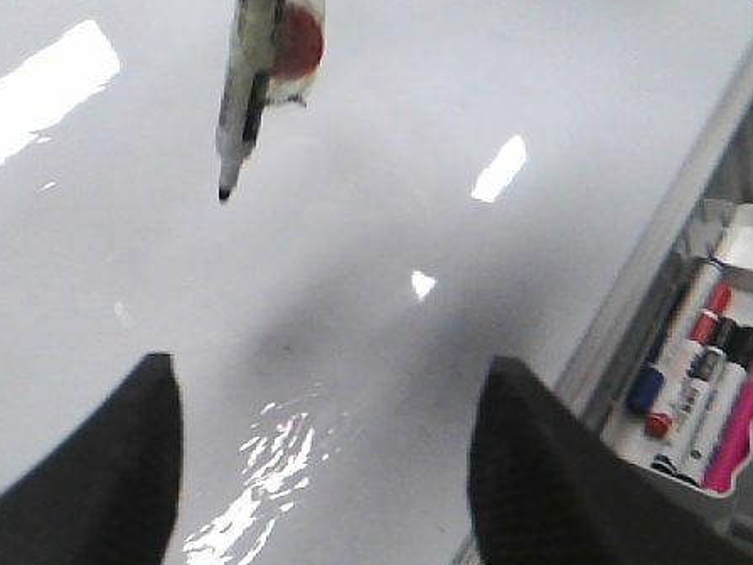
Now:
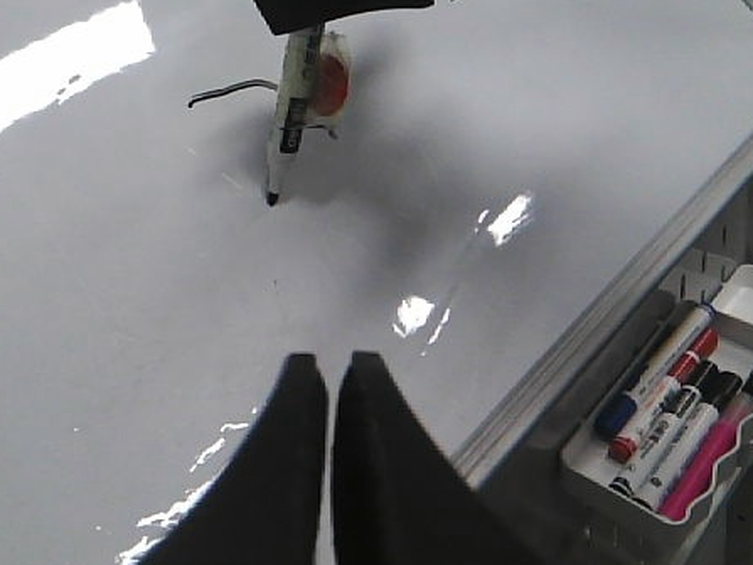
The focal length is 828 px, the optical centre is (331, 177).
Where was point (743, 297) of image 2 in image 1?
[747, 241]
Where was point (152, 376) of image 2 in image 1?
hidden
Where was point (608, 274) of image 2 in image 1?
[612, 266]
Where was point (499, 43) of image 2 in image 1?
[458, 50]
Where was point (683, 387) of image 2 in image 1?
[706, 349]
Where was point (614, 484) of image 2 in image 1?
[655, 464]
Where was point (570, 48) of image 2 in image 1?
[530, 38]
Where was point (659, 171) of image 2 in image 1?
[642, 146]
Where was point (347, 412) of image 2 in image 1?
on the gripper
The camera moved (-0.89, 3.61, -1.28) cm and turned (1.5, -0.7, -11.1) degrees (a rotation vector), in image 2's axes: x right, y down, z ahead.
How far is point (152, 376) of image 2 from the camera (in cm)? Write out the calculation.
Match in image 1: hidden, so can't triangulate
Depth by eye ≈ 33.9 cm
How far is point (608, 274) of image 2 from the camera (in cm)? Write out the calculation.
Match in image 1: (612, 266)
Lens distortion: small
With the camera's turn undone = (612, 266) rotated by (-1.5, 0.7, 11.1) degrees = (600, 342)
Parallax in y = 342 - 274 = 68 px
Pixels from centre = 342 - 177 = 165 px
Depth = (focal length * move down - pixels from centre * move ahead) / parallax = (828 * 3.61 - 165 * (-1.28)) / 68 = (2989.08 - (-211.2)) / 68 = 3200.28 / 68 = 47.1 cm
